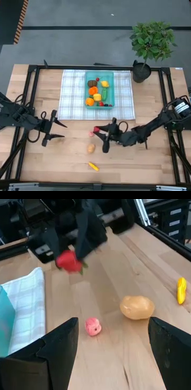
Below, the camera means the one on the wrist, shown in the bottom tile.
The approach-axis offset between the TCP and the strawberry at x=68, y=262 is 13.8 cm.
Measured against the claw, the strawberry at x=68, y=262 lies left.
